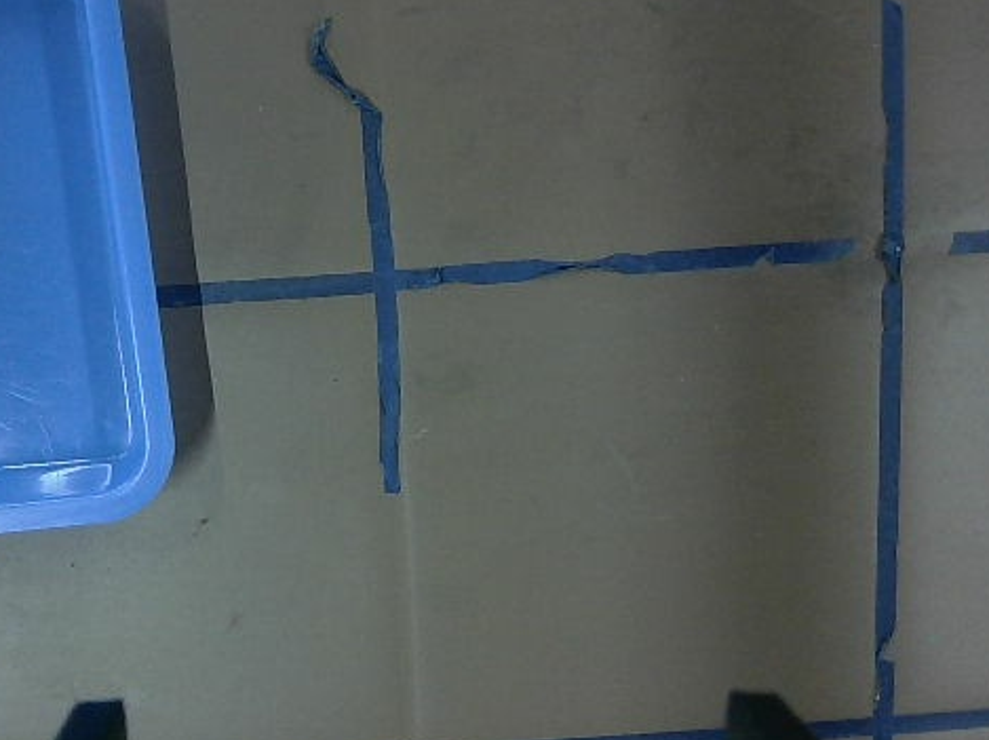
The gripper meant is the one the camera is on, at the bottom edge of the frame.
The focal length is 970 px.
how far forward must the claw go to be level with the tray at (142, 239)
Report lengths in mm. That'd be 273 millimeters.
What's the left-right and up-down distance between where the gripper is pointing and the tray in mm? Roughly 102 millimeters to the left and 88 millimeters up.
